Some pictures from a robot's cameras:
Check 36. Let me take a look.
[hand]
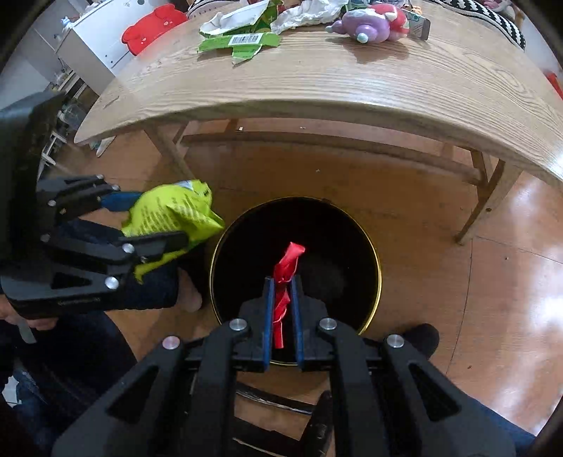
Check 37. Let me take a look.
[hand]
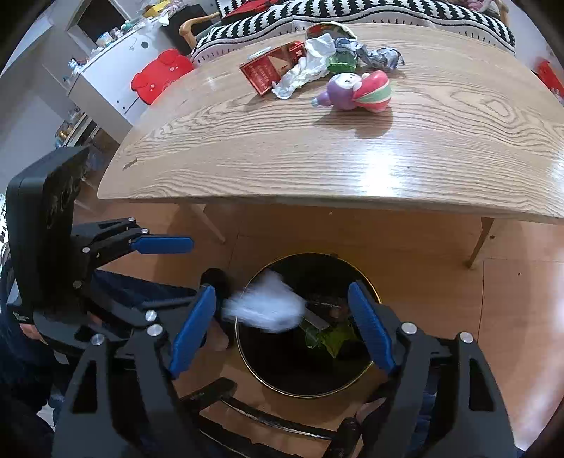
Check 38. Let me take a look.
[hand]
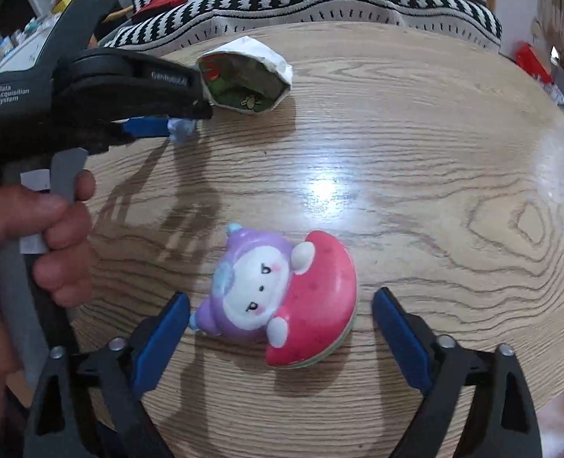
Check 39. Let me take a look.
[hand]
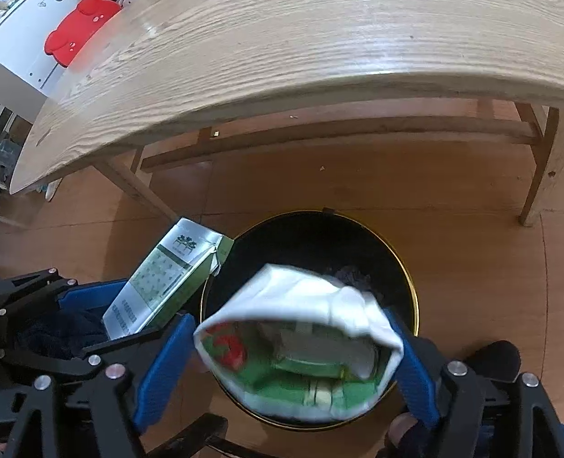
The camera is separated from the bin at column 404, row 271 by 9.8 inches.
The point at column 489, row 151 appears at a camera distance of 18.5 inches.
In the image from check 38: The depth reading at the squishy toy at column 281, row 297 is 3.5 inches.
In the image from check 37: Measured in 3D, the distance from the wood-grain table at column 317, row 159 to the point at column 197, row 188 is 5.4 inches.
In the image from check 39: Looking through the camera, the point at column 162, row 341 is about 3.4 inches away.
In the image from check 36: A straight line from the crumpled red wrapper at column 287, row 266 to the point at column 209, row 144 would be 30.4 inches long.
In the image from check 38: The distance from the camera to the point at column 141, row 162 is 7.7 inches.
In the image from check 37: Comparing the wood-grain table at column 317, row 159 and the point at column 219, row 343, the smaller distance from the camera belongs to the wood-grain table at column 317, row 159.
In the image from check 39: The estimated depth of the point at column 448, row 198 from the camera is 19.0 inches.
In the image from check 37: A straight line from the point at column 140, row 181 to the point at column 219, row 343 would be 17.9 inches long.
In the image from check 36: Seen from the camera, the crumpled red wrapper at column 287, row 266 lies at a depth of 4.8 inches.
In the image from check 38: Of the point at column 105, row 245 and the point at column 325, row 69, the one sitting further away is the point at column 325, row 69.
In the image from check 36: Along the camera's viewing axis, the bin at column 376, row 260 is 10.2 inches out.
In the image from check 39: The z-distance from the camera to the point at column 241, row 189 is 26.4 inches.
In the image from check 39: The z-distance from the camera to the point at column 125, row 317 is 6.2 inches.
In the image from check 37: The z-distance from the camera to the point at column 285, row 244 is 26.0 inches.
